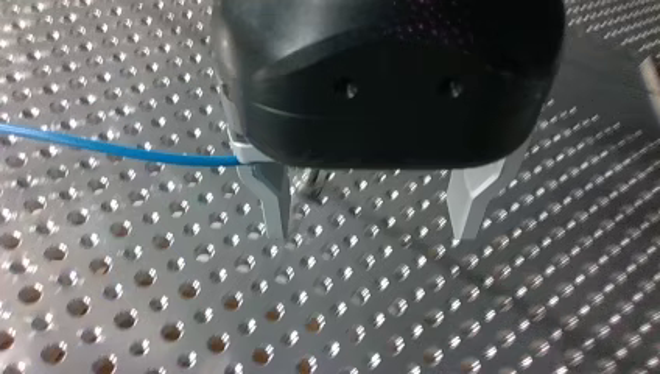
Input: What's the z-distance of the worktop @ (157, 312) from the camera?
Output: 8.1 inches.
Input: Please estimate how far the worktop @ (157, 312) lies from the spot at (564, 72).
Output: 14.9 inches.
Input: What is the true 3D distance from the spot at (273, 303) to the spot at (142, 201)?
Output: 3.2 inches.
